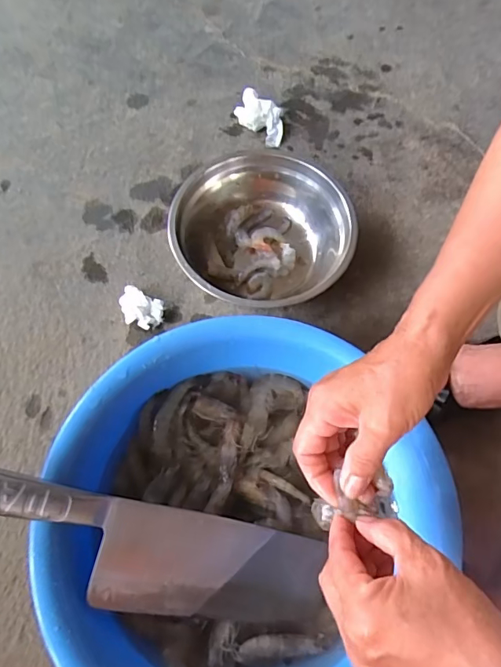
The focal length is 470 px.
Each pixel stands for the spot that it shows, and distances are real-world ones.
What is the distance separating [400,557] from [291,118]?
0.61 metres

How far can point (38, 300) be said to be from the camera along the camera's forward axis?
0.56 meters

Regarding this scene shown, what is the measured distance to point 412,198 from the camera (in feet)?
2.06

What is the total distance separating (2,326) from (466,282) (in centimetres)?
50.2

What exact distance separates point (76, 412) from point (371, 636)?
0.28 m

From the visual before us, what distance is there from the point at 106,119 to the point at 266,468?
55.1 cm

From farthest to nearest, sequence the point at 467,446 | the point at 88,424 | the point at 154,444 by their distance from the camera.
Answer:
the point at 467,446, the point at 154,444, the point at 88,424

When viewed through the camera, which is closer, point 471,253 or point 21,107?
point 471,253

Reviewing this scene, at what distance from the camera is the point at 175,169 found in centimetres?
64.8

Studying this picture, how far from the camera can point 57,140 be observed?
0.66 metres

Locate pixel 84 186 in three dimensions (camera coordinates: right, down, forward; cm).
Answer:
(-22.5, -20.0, 63.0)

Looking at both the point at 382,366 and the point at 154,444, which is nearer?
the point at 382,366

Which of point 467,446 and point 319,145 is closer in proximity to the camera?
point 467,446

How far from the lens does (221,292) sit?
49.8cm

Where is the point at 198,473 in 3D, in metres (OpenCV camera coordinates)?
(-0.050, 0.133, 0.441)

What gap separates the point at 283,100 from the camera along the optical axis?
697 millimetres

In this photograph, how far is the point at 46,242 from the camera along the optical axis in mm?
601

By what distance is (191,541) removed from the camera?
15.58 inches

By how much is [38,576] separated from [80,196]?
1.518 ft

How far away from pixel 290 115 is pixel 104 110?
0.28 m

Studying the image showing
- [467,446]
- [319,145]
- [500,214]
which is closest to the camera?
[500,214]

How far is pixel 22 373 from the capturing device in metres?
0.53

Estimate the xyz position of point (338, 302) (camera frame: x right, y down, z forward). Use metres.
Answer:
(0.107, -0.038, 0.566)
